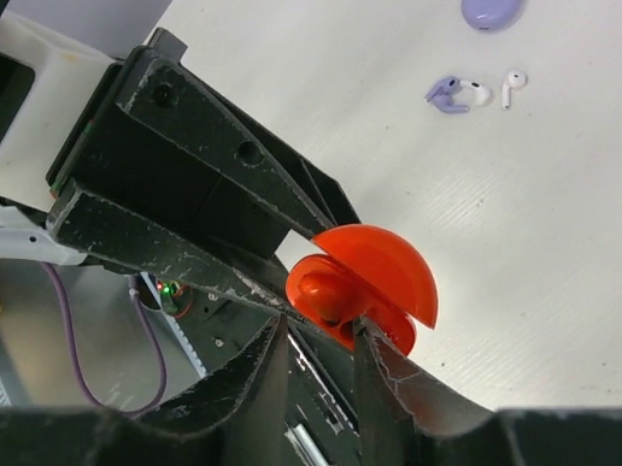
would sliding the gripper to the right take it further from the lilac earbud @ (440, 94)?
nope
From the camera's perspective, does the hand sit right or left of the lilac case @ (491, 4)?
left
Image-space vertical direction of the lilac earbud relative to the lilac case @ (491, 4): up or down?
down
